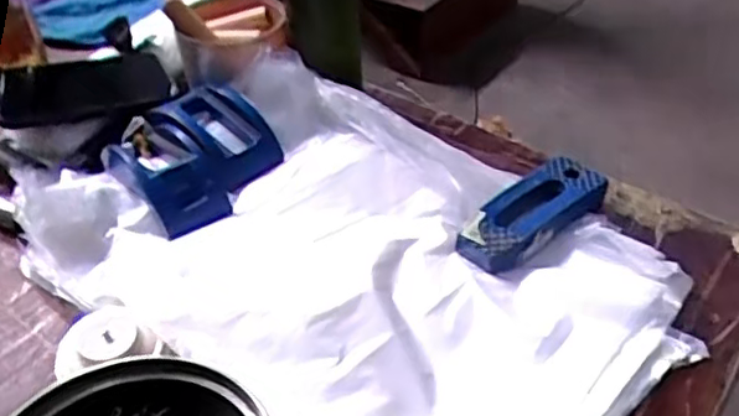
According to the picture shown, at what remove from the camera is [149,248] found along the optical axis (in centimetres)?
59.0

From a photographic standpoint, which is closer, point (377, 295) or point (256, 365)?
point (256, 365)

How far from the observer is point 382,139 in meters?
0.654

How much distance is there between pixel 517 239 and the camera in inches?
22.03

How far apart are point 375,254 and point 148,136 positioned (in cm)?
24.9

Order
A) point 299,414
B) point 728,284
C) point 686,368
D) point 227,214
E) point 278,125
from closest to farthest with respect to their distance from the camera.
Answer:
point 299,414 → point 686,368 → point 728,284 → point 227,214 → point 278,125

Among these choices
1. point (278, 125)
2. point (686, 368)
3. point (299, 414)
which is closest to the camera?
point (299, 414)

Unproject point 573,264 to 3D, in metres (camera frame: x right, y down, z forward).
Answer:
(0.151, 0.042, 0.563)

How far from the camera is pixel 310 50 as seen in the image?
75.2 cm

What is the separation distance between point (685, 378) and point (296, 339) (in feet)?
0.815

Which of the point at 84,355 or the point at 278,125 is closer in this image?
the point at 84,355

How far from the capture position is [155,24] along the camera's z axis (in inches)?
30.60

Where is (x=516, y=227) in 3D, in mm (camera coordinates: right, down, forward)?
(110, 14, 570)

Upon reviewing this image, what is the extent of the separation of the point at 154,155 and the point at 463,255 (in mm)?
286

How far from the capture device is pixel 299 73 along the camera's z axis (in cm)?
69.2

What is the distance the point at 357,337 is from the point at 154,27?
45.4 centimetres

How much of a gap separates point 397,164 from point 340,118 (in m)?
0.075

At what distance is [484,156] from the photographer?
2.205 ft

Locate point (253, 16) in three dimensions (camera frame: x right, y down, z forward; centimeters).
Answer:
(-11.6, -19.1, 76.0)

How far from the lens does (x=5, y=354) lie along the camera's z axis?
1.708ft

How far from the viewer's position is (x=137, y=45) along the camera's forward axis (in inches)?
31.31
